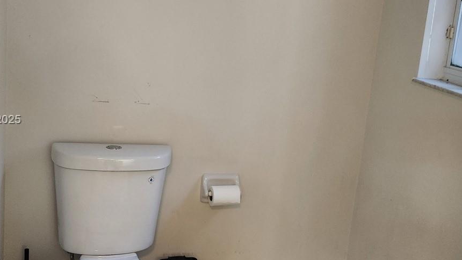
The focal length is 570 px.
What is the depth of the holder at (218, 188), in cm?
224.8
